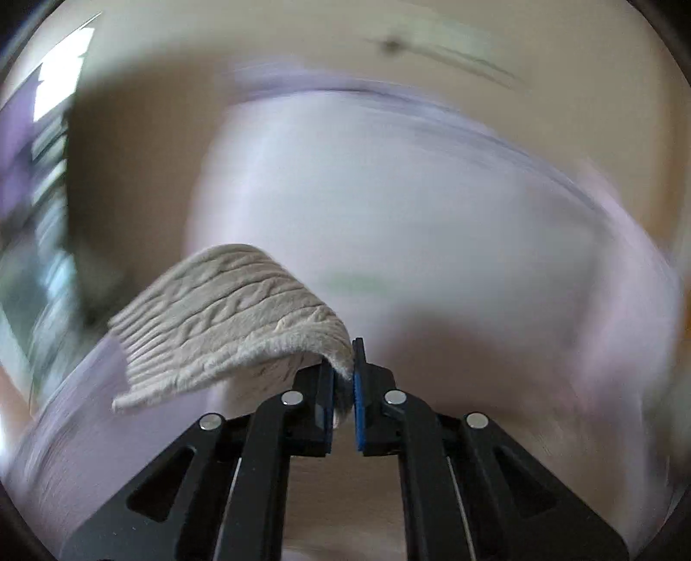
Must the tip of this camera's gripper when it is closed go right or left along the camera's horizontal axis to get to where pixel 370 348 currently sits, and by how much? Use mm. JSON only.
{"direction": "right", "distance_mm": 26}

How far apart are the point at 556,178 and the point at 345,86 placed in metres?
0.231

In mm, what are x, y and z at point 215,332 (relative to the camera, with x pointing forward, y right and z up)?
(108, -57, -22)

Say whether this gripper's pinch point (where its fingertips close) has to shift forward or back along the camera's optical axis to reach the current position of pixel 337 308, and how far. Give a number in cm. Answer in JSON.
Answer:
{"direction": "forward", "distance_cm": 10.2}

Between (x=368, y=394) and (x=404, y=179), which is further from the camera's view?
(x=404, y=179)

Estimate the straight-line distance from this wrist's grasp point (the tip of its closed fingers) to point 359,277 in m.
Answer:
0.097

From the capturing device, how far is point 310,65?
20.5 cm

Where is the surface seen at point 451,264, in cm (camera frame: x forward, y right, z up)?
(20.9, 9.1, 1.5)

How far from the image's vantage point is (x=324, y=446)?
6.3cm

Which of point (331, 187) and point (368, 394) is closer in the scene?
point (368, 394)

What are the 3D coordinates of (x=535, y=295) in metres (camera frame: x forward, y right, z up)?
(0.224, 0.201, -0.013)

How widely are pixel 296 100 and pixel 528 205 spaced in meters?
0.238

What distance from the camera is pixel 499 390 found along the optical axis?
0.243 meters

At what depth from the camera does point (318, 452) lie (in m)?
0.064

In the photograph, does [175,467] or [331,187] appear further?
[331,187]

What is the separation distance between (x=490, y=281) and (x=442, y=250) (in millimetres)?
59

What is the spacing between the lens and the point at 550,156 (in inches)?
7.51

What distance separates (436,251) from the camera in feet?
0.676

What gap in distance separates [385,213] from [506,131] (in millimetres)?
154

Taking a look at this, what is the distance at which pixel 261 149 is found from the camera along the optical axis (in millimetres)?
211

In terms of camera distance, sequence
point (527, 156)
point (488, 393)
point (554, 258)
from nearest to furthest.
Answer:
point (527, 156), point (554, 258), point (488, 393)

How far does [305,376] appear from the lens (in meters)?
0.093

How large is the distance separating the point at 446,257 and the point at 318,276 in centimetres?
10.8

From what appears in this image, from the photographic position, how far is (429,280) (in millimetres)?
214

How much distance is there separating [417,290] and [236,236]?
0.551 ft

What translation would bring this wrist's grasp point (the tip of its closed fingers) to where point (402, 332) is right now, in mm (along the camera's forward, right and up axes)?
(105, 54, -11)

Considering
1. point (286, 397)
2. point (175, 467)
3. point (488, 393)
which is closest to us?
point (175, 467)
